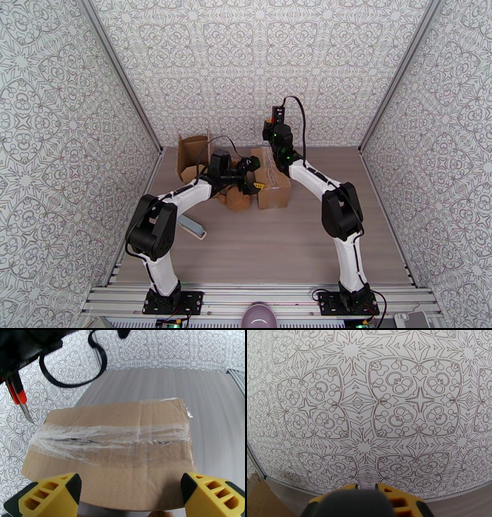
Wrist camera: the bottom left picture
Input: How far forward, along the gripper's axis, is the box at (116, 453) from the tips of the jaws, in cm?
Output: Roughly 4.2 centimeters.
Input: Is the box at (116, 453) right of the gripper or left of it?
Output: Left.
